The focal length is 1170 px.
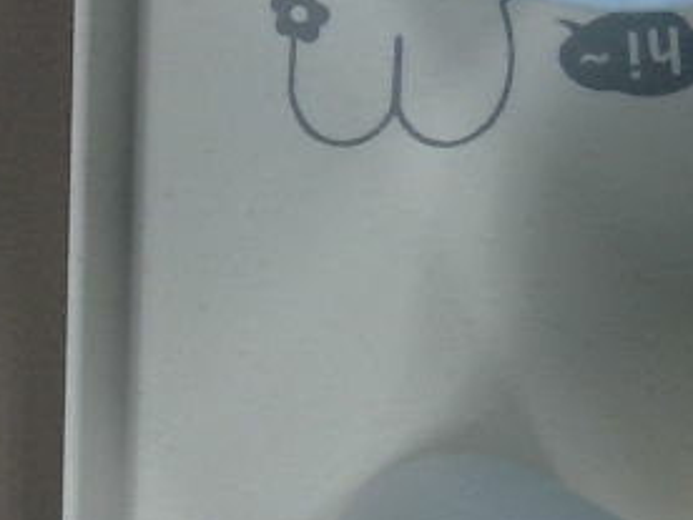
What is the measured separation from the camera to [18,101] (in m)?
0.21

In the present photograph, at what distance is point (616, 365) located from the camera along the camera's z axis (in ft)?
0.76

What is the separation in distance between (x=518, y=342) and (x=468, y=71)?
5.3 centimetres

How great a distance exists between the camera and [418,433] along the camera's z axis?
22.8cm

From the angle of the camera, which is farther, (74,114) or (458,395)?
(458,395)

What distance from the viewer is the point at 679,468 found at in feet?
0.77

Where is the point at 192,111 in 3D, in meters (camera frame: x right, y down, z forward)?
(-0.029, -0.028, 0.215)

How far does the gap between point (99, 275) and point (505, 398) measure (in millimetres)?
81

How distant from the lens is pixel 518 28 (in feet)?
0.72

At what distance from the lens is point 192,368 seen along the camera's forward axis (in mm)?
222

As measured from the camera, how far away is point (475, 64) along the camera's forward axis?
0.22 metres

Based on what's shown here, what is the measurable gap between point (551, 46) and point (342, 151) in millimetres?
44

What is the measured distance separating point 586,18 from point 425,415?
81 millimetres

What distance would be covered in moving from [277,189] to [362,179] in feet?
0.05

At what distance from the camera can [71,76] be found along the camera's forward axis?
21.3 cm

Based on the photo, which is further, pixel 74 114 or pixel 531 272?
pixel 531 272

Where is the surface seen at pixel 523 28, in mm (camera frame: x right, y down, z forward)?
(33, -43, 219)

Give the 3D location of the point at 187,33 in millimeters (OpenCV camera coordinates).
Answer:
(-29, -42, 213)

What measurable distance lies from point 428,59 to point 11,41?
0.08 metres

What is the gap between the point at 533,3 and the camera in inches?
8.61

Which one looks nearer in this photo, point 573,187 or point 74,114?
point 74,114
